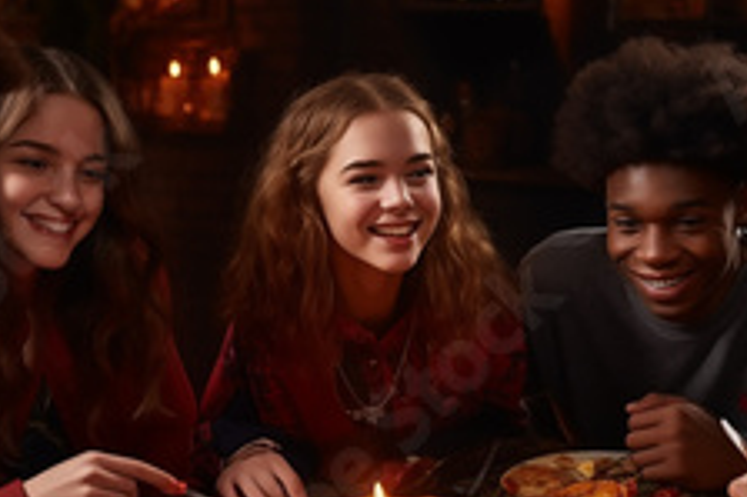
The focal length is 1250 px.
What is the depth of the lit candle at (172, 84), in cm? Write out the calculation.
Edge pixels: (175, 58), (168, 117)
Real size ≈ 33.0 cm
Size in pixels = √((175 - 168)² + (117 - 58)²) = 59 px
Depth = focal length × real size / size in pixels = 1250 × 33.0 / 59 = 699.2 cm
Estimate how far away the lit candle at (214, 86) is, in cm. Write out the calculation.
Edge pixels: (218, 55), (214, 126)
Real size ≈ 38.8 cm
Size in pixels = √((218 - 214)² + (126 - 55)²) = 71 px
Depth = focal length × real size / size in pixels = 1250 × 38.8 / 71 = 683.1 cm
